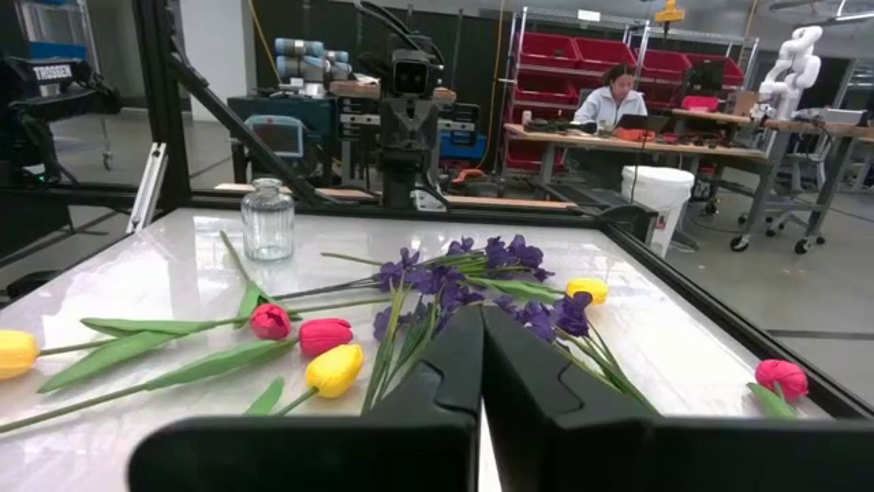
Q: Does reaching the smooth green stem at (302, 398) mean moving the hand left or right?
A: left
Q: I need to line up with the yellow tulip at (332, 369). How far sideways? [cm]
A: 9.0 centimetres to the left
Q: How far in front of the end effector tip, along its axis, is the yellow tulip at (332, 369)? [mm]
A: around 176 millimetres
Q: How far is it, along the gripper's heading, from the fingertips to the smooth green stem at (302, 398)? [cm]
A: around 16.3 centimetres
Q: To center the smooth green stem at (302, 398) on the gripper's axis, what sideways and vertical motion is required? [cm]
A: 11.0 centimetres to the left, then 15.7 centimetres down
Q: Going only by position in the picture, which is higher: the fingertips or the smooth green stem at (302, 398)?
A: the fingertips
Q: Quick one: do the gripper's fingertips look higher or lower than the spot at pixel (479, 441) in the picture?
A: higher
